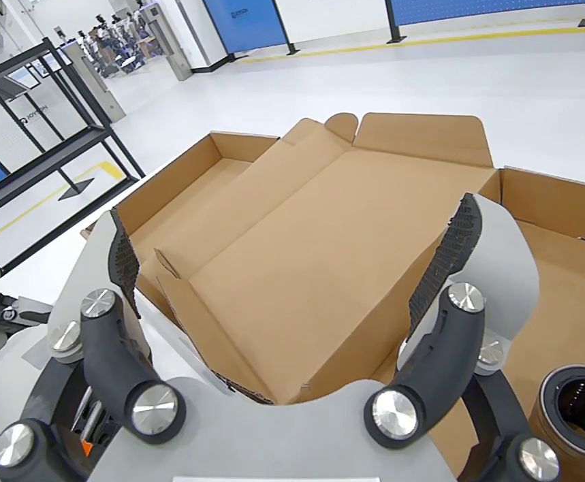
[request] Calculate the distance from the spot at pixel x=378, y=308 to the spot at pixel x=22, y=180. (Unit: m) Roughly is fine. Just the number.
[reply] 2.01
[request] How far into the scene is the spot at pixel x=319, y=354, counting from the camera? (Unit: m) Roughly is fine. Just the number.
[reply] 0.27
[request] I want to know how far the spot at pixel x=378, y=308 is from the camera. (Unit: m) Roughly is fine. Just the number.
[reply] 0.28
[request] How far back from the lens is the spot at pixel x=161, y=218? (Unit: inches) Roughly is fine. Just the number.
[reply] 24
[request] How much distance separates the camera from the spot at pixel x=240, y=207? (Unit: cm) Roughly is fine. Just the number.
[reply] 45
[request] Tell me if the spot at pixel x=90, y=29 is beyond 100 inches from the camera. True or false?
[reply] True
